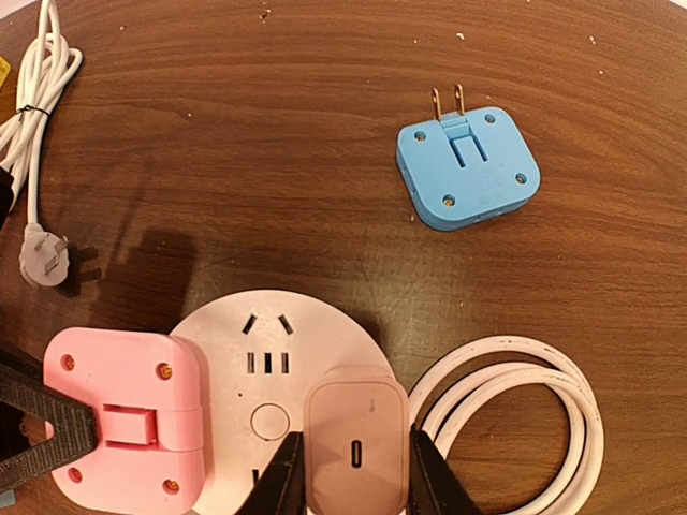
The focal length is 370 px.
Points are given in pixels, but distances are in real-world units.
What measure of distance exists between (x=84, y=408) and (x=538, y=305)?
193 millimetres

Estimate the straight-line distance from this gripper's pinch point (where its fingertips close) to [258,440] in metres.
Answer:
0.050

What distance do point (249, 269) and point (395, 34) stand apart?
0.568ft

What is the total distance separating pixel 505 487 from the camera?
141 millimetres

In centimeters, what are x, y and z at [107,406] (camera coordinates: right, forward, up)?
(-7.9, 9.4, -4.9)

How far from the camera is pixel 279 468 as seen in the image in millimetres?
72

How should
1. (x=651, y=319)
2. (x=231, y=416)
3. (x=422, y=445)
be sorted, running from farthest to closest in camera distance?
(x=651, y=319)
(x=231, y=416)
(x=422, y=445)

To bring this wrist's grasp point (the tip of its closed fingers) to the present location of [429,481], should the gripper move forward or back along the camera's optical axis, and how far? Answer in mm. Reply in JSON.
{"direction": "back", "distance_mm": 26}

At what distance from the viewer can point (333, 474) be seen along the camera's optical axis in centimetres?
8.2

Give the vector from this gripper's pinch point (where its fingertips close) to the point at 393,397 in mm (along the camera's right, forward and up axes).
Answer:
(10, -5, 18)

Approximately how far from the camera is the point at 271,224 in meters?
0.180

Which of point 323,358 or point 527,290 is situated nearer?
point 323,358

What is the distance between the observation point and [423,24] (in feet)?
0.682

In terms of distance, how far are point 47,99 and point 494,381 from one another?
36.6 cm

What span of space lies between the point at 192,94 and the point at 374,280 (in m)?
0.165

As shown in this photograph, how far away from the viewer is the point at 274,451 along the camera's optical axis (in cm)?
12.3

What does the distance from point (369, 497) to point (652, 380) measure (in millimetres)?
177

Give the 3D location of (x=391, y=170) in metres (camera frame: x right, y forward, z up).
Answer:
(0.022, 0.183, 0.044)

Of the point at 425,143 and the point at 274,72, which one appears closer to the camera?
the point at 425,143

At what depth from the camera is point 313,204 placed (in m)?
0.181

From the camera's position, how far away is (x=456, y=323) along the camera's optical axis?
163mm

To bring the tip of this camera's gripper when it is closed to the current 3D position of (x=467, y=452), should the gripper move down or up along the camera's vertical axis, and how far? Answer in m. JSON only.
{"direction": "down", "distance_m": 0.038}

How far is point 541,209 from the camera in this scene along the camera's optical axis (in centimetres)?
17.3

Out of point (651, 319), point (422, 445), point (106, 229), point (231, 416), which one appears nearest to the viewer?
point (422, 445)

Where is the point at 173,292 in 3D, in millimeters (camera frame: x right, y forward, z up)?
(-91, 174, -19)

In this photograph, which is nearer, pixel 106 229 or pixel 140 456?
pixel 140 456

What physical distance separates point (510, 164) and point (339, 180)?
0.283 feet
